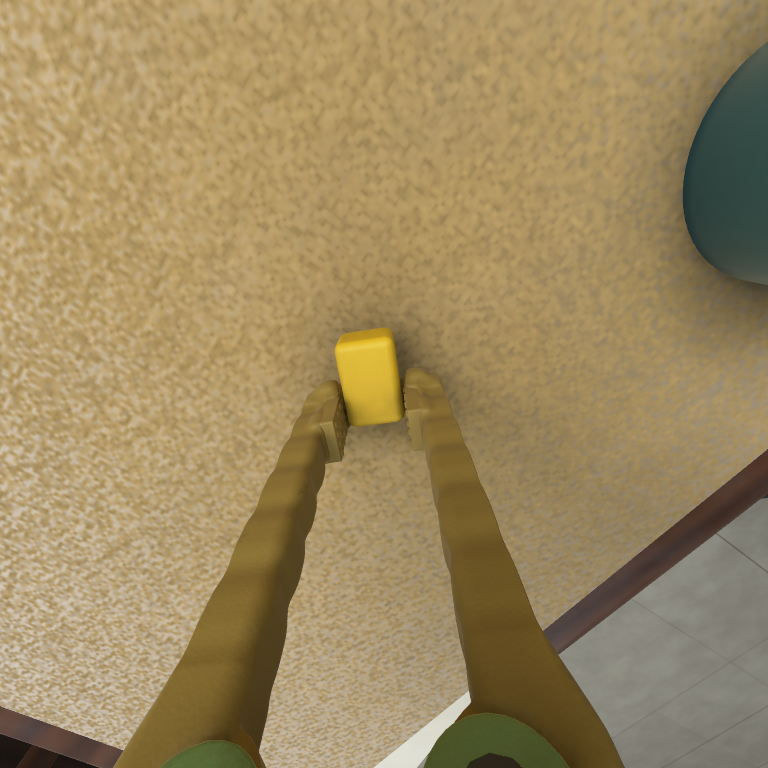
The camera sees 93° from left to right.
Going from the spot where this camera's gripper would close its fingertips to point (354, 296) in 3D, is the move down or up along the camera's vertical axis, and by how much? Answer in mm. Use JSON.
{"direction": "up", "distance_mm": 52}

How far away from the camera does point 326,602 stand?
9.98 inches

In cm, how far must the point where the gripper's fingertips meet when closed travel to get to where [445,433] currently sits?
6.1

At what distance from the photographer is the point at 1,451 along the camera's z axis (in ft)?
0.69

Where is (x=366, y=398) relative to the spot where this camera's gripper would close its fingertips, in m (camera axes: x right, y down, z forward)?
(-0.004, -0.002, -0.015)

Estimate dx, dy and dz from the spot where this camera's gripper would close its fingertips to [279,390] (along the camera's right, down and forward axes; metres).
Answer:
(-0.053, -0.005, 0.025)

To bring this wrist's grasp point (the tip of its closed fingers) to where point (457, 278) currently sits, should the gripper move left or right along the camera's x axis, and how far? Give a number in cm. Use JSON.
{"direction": "right", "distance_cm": 4.0}

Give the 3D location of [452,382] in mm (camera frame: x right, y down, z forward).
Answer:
(37, -1, 198)

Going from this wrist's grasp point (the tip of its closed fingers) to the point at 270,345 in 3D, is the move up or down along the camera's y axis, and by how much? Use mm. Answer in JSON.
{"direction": "up", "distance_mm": 28}

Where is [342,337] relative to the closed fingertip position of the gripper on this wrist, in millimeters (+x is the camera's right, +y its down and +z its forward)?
(-15, -29, -9)

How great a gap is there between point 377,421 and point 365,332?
4.1 cm

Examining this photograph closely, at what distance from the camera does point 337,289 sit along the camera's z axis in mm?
181

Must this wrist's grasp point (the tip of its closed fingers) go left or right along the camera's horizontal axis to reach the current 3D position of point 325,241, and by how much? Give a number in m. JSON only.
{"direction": "left", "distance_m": 0.024}

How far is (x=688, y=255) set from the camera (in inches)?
6.94

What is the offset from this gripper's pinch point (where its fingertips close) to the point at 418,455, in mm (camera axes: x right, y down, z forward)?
(24, 34, 40)

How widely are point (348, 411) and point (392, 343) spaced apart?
0.04 m

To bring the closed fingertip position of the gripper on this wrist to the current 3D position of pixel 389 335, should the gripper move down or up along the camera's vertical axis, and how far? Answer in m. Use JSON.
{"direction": "up", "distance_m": 0.029}

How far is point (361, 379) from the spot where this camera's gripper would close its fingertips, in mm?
21

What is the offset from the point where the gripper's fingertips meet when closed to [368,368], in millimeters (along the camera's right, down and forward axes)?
(-3, -15, -19)

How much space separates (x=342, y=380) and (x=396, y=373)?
0.02 metres
